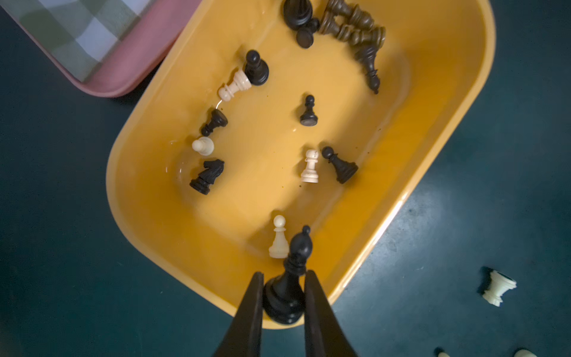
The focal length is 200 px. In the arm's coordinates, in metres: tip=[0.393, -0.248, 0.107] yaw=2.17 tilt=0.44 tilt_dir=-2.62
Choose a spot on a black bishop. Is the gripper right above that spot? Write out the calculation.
Black bishop: at (296, 250)
Spot straight below the gripper: (283, 286)
Offset right in the picture ≈ 0.005 m
Offset up in the picture ≈ 0.020 m
Picture right, in the arm's axes = (cos(yaw), sin(yaw)) = (cos(2.17), sin(2.17)) = (-0.564, 0.826)
Picture up, in the arm's axes = (-sin(yaw), cos(yaw)) = (-0.826, -0.564)
Move = offset right × picture right + offset up × picture up = 0.005 × (-0.564, 0.826) + 0.020 × (-0.826, -0.564) = (-0.019, -0.007) m
Target = tip + move = (0.393, -0.248) + (-0.019, -0.007) = (0.374, -0.255) m
Length of the move = √((-0.019)² + (-0.007)²) = 0.02025 m
Lined up (within 0.02 m)? 0.02025 ≥ 0.02, so no
